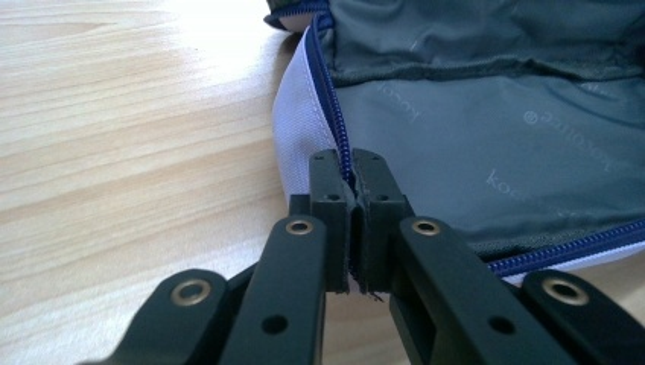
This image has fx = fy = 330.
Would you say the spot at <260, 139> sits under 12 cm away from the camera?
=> no
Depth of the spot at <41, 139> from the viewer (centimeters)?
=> roughly 17.1 cm
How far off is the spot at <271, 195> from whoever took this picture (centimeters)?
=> roughly 17.3 cm
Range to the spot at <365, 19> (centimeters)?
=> roughly 21.4 cm
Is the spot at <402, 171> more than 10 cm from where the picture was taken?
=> yes
